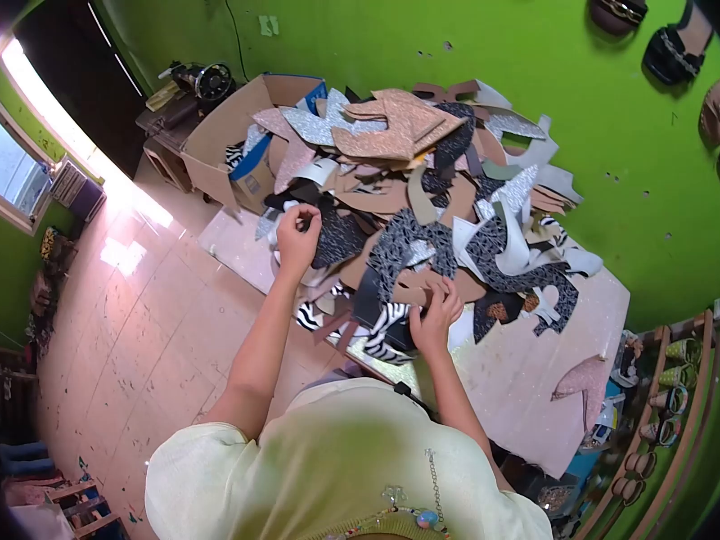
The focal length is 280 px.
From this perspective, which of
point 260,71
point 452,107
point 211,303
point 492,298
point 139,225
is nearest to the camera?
point 452,107

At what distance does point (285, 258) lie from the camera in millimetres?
420

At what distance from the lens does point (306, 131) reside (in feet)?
1.929

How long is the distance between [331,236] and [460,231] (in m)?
0.259

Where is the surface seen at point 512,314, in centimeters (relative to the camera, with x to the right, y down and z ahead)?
(36.0, 10.7, 57.8)

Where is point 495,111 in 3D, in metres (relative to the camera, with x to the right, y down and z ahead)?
(0.306, -0.358, 0.496)

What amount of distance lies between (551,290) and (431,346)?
40.7cm

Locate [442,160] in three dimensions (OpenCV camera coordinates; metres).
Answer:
(0.164, -0.220, 0.508)

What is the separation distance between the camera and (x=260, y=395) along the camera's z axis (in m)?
0.336

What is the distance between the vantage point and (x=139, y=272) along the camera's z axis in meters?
1.404

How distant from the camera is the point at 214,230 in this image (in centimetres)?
66.7

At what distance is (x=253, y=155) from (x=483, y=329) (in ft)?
2.069

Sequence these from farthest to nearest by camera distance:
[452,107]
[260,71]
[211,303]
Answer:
[211,303]
[260,71]
[452,107]

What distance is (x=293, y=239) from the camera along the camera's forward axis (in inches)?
16.37

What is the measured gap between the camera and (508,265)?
49.8 cm

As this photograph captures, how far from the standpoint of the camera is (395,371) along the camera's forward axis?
1.809 ft

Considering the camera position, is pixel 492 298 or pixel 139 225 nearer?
pixel 492 298

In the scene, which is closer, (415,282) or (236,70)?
(415,282)

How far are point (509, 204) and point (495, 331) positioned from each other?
288 millimetres

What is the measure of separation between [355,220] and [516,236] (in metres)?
0.321

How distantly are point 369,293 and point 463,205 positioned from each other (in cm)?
26.5

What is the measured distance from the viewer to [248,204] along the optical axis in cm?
61.1

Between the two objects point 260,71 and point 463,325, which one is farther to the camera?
point 260,71
